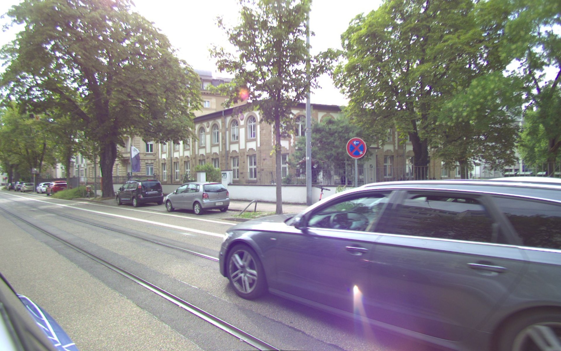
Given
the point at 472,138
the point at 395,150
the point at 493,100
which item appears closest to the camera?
the point at 493,100

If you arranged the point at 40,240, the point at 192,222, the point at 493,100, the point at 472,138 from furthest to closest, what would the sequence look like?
the point at 472,138 → the point at 493,100 → the point at 192,222 → the point at 40,240

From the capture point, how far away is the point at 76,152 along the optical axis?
30962mm

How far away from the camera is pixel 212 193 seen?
1303 centimetres

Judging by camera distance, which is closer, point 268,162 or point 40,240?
point 40,240

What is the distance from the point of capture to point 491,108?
1518 cm

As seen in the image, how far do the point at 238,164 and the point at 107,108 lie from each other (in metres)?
12.6

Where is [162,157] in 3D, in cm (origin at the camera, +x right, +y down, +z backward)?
(-1490, -214, -3811)

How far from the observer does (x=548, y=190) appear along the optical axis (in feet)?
6.48

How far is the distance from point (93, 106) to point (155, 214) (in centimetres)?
1680

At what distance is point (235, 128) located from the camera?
28432 mm

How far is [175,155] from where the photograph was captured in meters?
35.8

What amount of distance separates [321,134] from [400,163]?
14028 millimetres

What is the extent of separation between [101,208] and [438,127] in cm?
2231

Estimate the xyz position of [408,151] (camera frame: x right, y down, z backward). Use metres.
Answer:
(14.08, -2.33, -30.88)

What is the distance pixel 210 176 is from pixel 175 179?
15973 millimetres

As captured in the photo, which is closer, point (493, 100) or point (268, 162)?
point (493, 100)

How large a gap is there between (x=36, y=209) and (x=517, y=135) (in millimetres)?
27488

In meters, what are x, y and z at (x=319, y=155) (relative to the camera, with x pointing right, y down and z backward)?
(2.84, -1.18, -18.99)

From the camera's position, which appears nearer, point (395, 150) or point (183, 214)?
point (183, 214)

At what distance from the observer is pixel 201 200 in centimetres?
1286

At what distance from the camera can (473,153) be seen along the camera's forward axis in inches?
643

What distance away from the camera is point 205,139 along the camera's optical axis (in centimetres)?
3144
